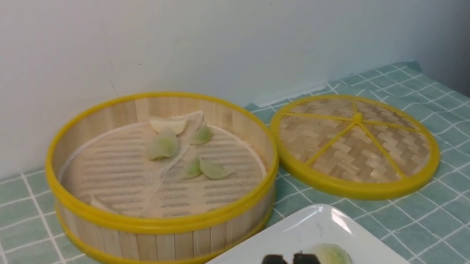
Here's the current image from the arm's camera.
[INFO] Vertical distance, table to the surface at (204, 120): 4.1 cm
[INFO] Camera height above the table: 38.4 cm
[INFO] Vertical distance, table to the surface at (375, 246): 1.5 cm
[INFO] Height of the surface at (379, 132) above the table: 3.3 cm
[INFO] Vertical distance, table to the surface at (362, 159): 2.5 cm
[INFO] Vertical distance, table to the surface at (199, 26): 14.8 cm
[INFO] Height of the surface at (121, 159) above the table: 2.8 cm
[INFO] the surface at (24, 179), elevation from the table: 0.0 cm
